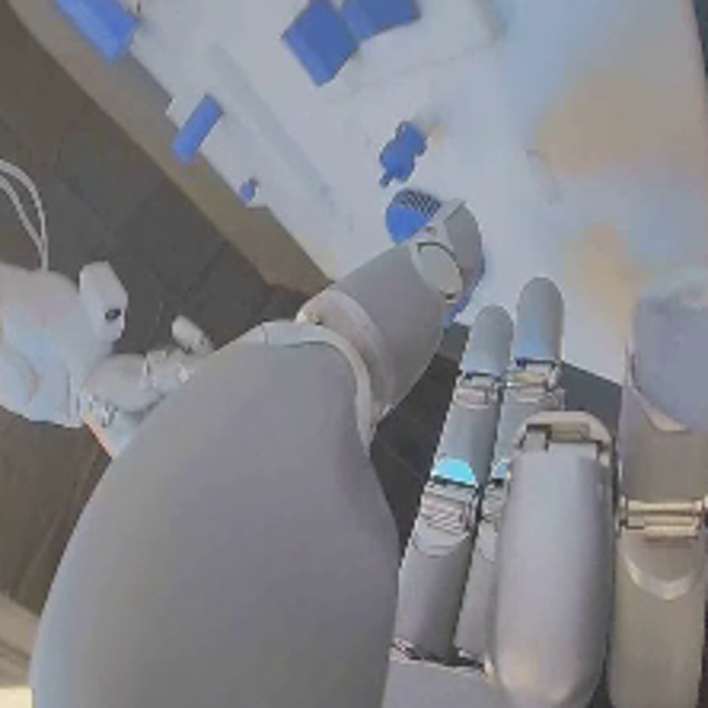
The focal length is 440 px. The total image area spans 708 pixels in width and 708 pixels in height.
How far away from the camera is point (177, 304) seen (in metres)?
1.299

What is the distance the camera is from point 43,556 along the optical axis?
1044 mm

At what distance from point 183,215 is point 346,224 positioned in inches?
45.13

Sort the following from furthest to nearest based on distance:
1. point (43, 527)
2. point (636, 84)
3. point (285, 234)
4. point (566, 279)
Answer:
point (43, 527), point (285, 234), point (566, 279), point (636, 84)

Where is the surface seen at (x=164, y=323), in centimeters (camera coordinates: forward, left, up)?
(125.0, 57.9, 8.2)

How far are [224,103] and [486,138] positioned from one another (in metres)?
0.188

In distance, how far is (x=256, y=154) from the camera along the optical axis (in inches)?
12.05

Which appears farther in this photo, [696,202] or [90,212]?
[90,212]

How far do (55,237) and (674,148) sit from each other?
4.540 feet

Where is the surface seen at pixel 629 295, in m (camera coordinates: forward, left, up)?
(0.151, -0.110, 0.021)

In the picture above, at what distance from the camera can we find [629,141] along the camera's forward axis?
108 millimetres

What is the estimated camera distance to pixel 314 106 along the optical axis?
0.707 feet

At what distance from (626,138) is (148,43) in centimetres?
33.8

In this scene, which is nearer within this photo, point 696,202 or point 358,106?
point 696,202

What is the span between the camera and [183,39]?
249 mm

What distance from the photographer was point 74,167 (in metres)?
1.082

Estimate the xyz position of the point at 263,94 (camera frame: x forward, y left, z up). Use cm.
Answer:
(24.0, 5.4, 12.5)

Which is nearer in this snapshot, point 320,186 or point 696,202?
point 696,202

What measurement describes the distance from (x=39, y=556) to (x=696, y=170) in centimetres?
151.9

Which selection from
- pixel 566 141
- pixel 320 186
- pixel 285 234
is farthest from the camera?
pixel 285 234

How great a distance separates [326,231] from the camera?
34.5 cm

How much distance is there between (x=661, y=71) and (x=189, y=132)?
264mm

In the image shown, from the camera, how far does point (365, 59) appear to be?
0.493 ft
